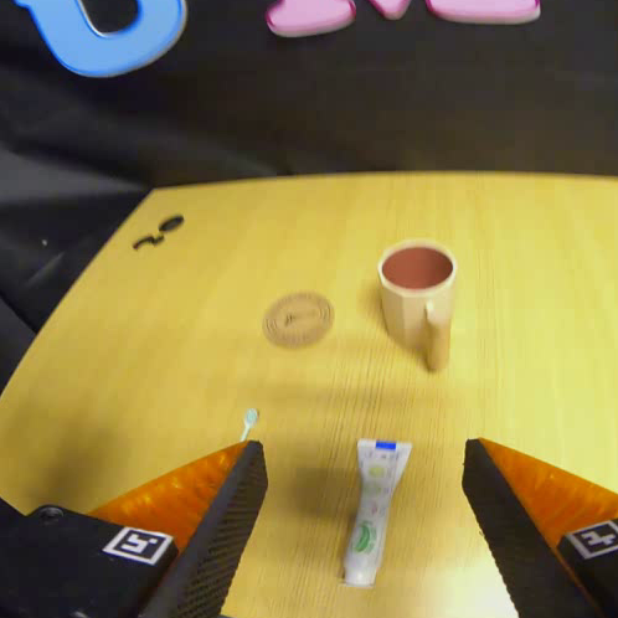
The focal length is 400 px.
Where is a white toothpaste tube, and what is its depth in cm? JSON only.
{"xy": [375, 511], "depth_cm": 28.3}
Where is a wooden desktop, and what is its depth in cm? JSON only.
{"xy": [580, 396], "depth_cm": 34.3}
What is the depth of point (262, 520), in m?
0.299
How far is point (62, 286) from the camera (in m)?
0.833
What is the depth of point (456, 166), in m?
0.649
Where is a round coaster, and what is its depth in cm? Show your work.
Location: (297, 318)
Edges: (263, 320), (333, 320)
Size in the image = 333 - 263 = 70 px
True size ≈ 9.2 cm
Distance = focal length × true size / size in the image = 400 × 9.2 / 70 = 52.6 cm
